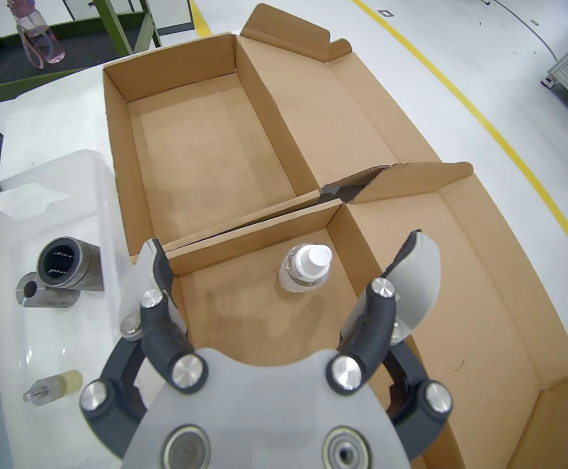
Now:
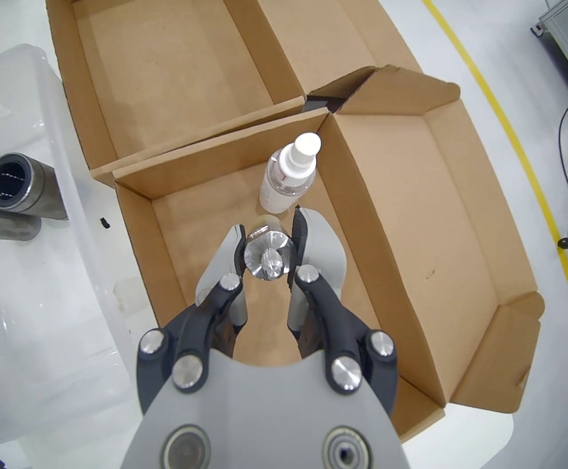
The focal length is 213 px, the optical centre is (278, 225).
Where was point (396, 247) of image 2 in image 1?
[418, 338]
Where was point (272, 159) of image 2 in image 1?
[289, 252]
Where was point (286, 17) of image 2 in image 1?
[304, 119]
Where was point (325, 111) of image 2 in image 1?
[339, 202]
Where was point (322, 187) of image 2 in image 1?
[339, 264]
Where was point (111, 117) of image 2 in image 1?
[153, 201]
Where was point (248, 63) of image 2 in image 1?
[271, 154]
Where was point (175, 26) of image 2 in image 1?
[211, 125]
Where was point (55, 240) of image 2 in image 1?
[90, 310]
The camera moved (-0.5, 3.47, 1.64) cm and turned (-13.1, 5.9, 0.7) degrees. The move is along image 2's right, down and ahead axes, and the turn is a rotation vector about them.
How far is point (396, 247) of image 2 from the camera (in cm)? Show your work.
Match in image 1: (418, 338)
Lens distortion: too large to triangulate
Depth ~ 20.4 cm
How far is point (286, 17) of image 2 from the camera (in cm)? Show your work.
Match in image 1: (304, 119)
Lens distortion: too large to triangulate
Depth ~ 23.0 cm
